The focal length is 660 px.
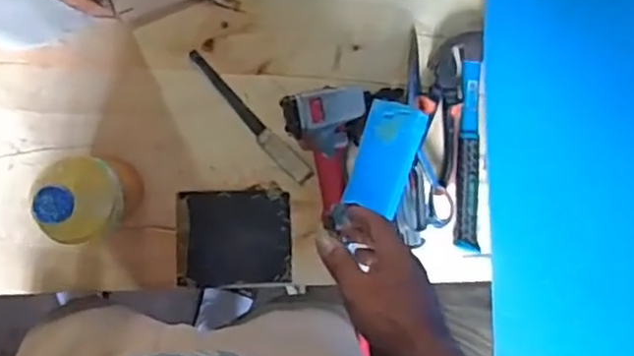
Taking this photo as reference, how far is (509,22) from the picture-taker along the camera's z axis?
31.61 inches

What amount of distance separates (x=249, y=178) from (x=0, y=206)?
302 mm

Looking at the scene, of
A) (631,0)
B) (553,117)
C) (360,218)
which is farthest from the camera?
(553,117)

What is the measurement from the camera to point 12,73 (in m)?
0.758

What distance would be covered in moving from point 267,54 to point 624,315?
1.541 ft

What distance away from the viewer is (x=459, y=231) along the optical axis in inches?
33.07

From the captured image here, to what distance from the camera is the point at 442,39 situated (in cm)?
83.8

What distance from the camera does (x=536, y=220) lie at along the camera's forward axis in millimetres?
781

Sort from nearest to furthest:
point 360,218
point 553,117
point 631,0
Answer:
point 360,218
point 631,0
point 553,117

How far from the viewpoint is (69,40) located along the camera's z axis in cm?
76.6

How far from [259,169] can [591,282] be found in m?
0.376

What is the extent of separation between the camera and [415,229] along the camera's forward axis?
80.6 cm

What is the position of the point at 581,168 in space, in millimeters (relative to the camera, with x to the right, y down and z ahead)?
(274, -13, 727)

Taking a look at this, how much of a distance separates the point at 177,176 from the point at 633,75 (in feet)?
1.651

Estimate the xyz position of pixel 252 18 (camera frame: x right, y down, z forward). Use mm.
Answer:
(-83, -202, 804)

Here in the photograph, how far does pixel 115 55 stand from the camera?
30.12 inches

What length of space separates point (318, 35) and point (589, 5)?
0.302 metres

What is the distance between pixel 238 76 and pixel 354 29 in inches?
6.22

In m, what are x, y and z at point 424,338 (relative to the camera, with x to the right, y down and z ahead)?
(0.075, 0.115, 0.503)

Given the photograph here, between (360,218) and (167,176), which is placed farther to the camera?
(167,176)

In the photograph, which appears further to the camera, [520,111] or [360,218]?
[520,111]

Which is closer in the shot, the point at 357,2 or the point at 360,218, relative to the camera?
the point at 360,218

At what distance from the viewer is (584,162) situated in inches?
28.43
